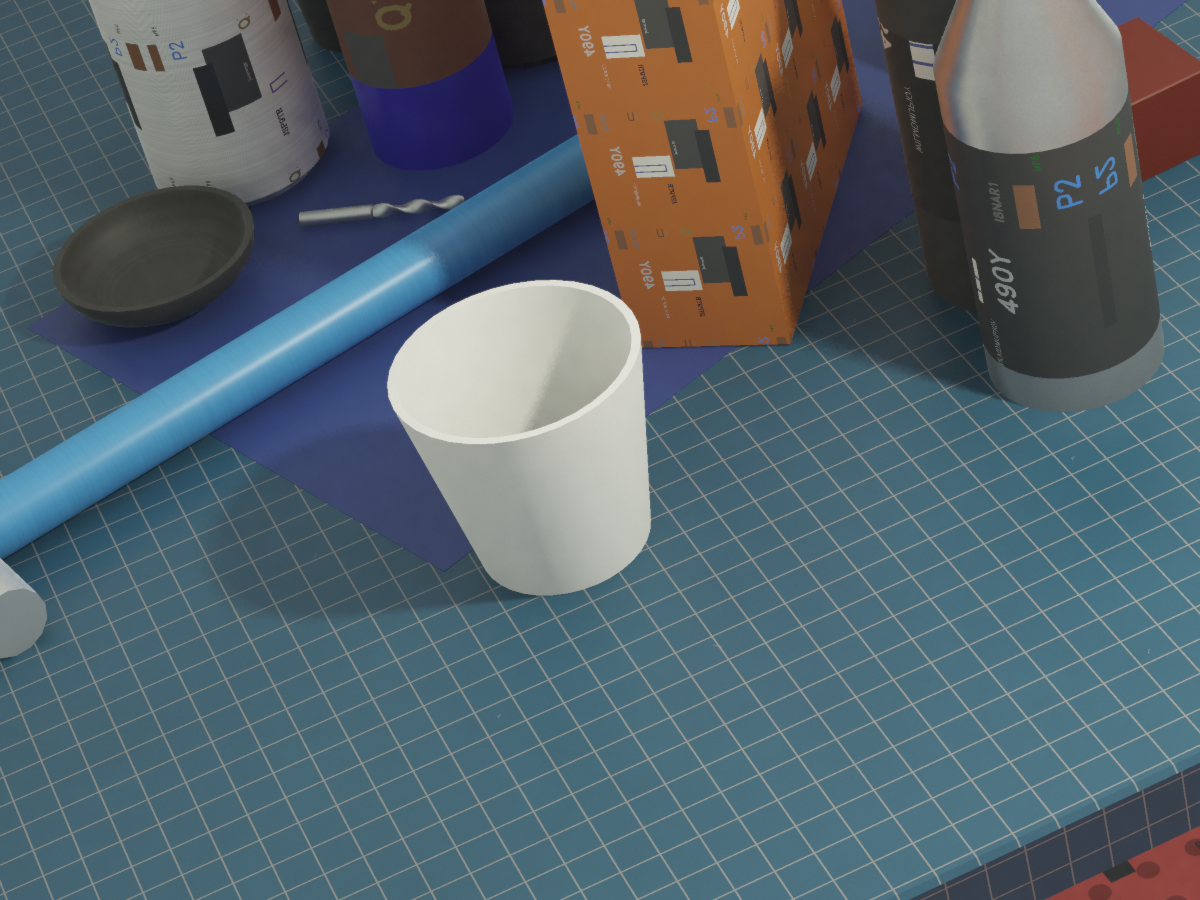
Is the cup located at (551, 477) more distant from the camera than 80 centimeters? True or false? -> True.
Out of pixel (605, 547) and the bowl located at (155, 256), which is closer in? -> Pixel (605, 547).
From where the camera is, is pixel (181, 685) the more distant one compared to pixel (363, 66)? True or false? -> False.
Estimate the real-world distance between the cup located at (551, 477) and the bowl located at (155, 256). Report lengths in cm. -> 30.9 centimeters.
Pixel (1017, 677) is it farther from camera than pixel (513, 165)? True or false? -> False.
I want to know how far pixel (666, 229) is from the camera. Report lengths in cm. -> 118.2 centimeters.
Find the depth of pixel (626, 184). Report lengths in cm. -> 117.3 centimeters.
